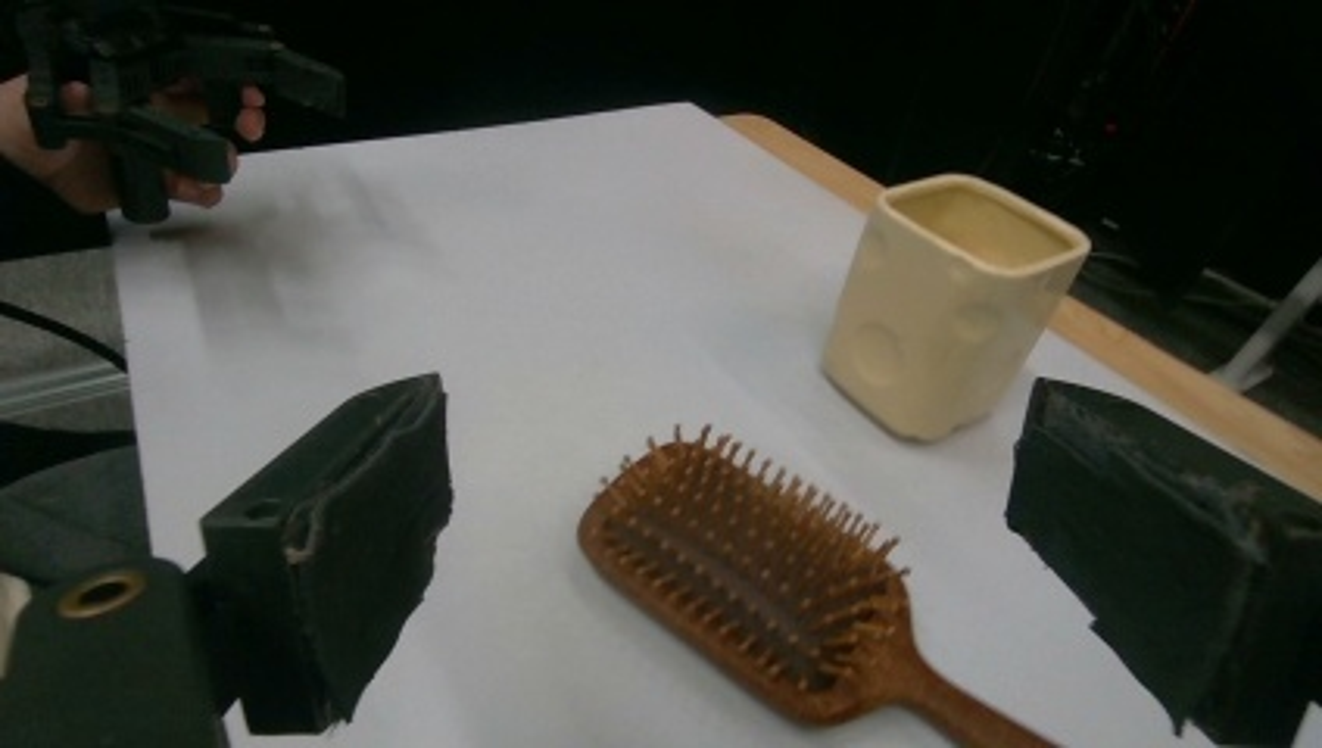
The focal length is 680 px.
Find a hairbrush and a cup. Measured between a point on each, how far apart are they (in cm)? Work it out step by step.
Hairbrush: at (749, 575), depth ≈ 25.1 cm
Cup: at (949, 306), depth ≈ 29.7 cm
Offset across the image ≈ 14.0 cm
Depth offset = 29.7 - 25.1 = 4.6 cm
Distance = √(offset across the image² + depth offset²) = √(14.0² + 4.6²) = 14.7 cm
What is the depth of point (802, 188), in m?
0.57
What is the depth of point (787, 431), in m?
0.35
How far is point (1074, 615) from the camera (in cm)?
28.5
